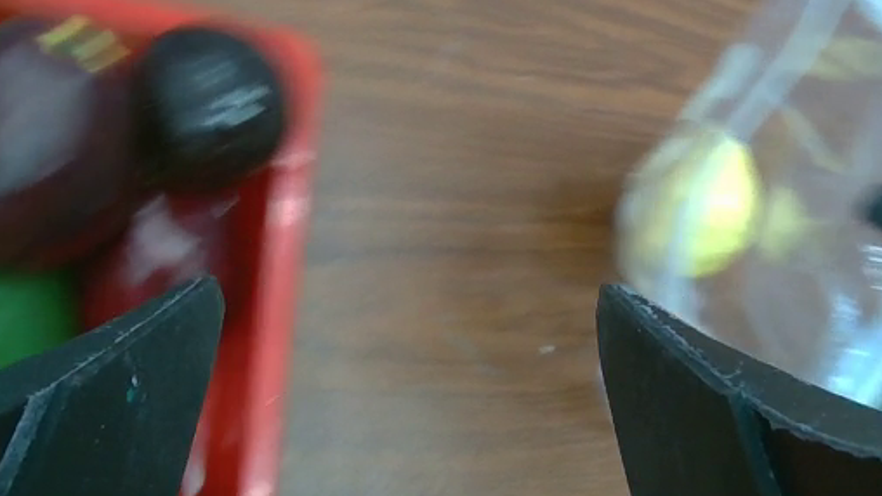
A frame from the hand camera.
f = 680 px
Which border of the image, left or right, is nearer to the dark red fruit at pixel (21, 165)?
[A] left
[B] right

[A] left

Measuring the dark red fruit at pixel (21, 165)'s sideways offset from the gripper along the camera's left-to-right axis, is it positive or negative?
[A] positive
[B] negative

[B] negative

